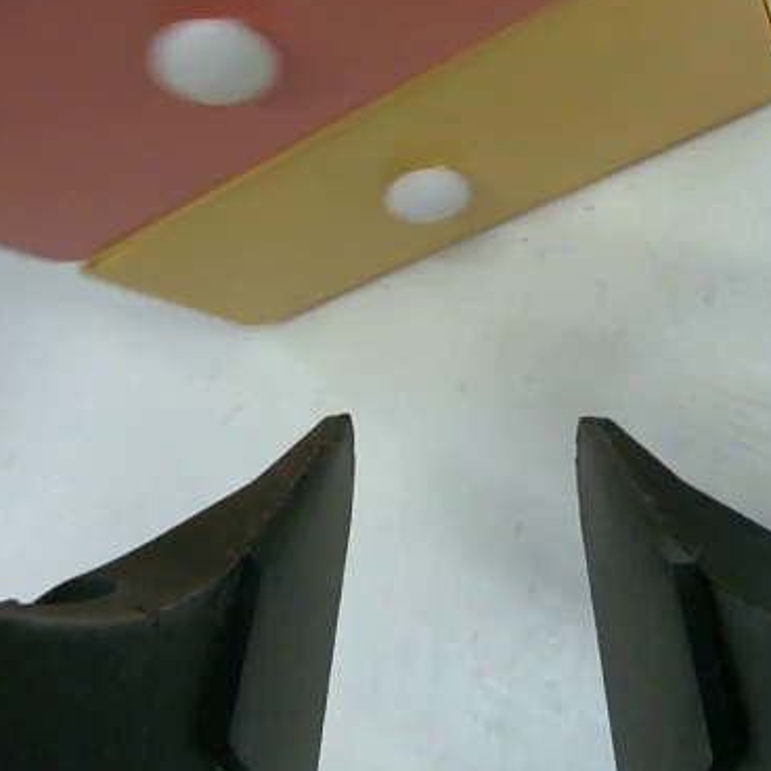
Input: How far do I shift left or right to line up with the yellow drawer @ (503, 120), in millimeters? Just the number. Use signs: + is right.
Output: 11
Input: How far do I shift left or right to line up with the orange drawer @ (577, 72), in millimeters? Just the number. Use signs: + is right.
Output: 27
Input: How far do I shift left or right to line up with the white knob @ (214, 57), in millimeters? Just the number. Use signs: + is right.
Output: -45
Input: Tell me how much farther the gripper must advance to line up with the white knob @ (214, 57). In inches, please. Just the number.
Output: 2.1
